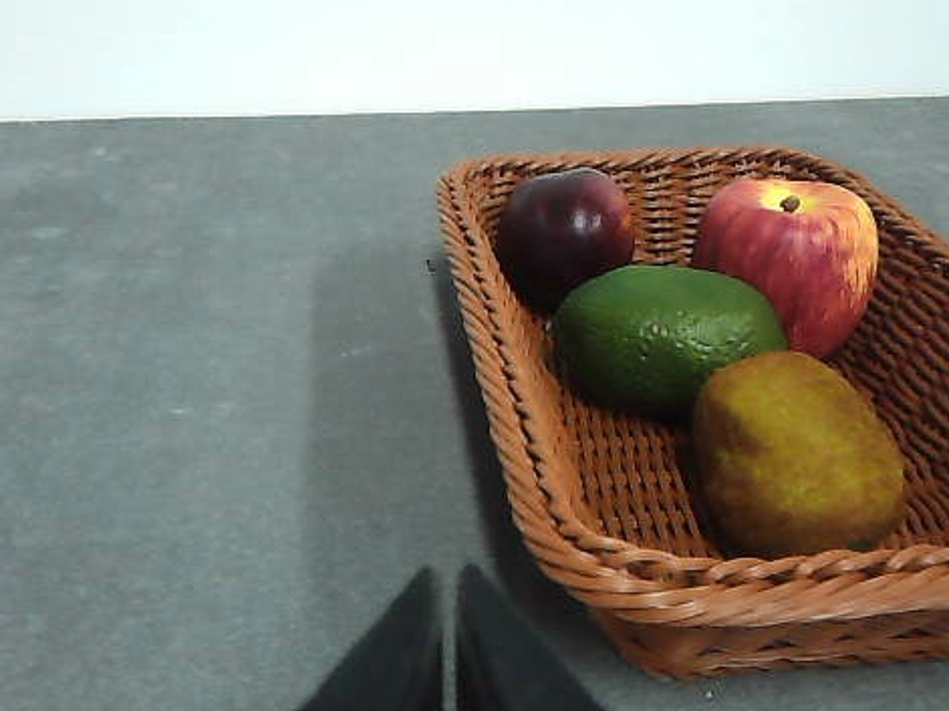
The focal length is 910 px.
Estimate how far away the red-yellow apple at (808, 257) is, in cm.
35.0
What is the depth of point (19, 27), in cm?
63.9
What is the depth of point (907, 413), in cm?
34.5
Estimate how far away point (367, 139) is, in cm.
65.2
